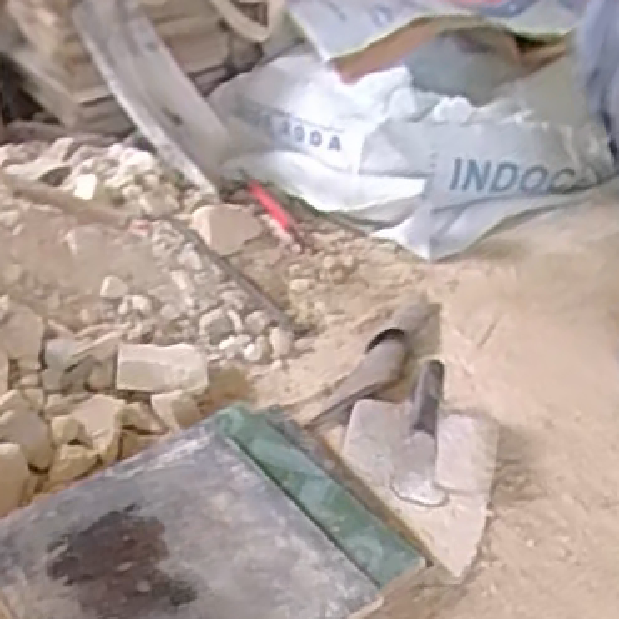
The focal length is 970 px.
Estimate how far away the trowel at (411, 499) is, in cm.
90.0
